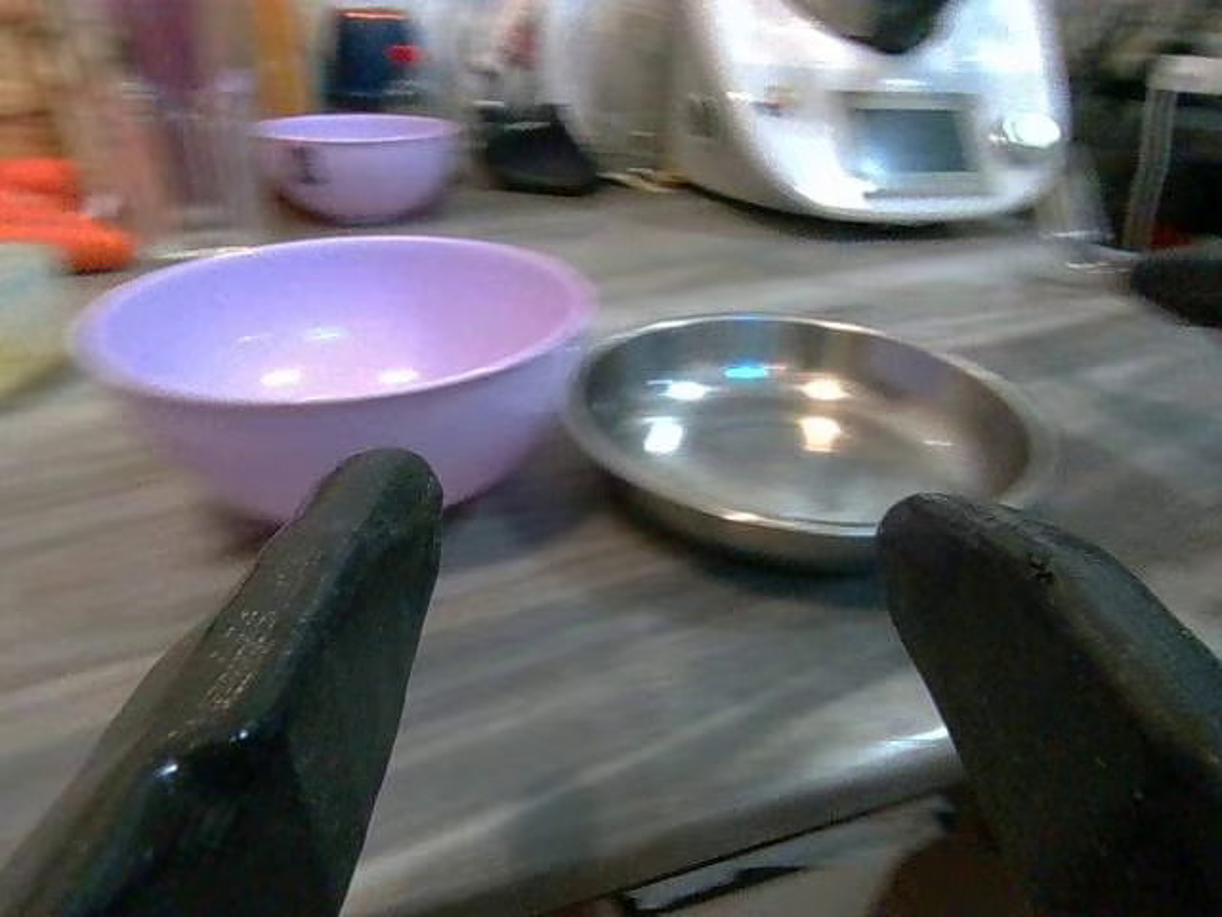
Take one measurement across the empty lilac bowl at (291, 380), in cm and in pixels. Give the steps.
Real span ≈ 11.4 cm
Opposite edges: (121, 396), (579, 354)
Span in pixels = sqrt((579 - 121)^2 + (396 - 354)^2) = 460 px
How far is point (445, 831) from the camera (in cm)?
15.1
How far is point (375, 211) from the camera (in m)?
0.540
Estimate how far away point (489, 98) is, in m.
0.665
